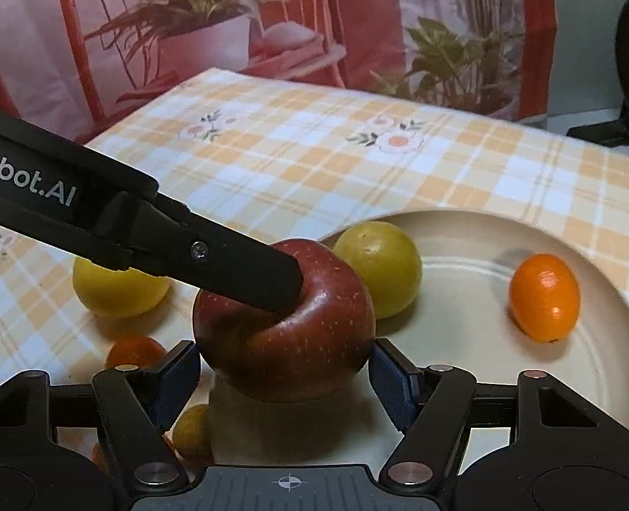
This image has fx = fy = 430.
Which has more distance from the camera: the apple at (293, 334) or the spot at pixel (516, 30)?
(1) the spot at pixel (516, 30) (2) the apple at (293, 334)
1
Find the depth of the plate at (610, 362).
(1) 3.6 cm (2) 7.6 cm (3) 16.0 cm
3
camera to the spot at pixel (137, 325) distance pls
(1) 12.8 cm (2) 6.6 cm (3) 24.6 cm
3
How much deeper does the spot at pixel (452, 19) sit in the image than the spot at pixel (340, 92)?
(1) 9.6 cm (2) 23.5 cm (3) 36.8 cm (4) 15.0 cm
2
